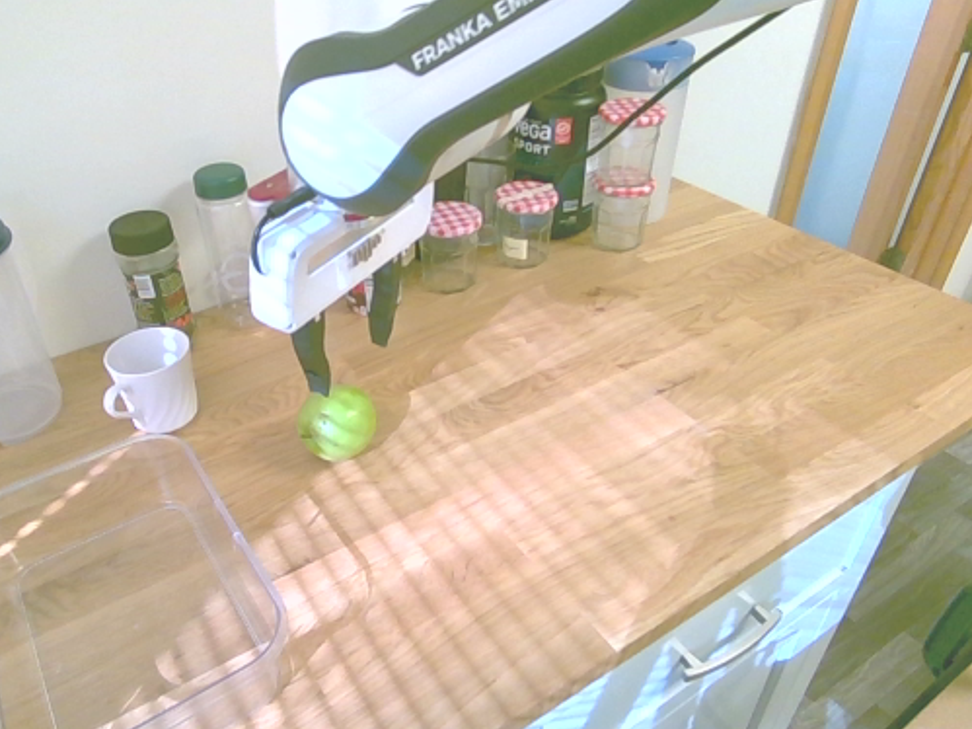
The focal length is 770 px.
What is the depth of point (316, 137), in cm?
40.2
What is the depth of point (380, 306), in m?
0.69
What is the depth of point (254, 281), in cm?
55.0
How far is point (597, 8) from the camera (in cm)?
31.8
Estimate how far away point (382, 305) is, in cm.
68.9
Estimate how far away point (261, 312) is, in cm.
56.0
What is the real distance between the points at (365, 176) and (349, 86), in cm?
4.5
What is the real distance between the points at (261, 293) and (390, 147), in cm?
19.5
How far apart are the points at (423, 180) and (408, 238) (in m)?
0.24
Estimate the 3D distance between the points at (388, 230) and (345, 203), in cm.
20.8
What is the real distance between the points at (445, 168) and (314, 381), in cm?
26.8
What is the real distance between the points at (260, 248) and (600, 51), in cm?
27.4
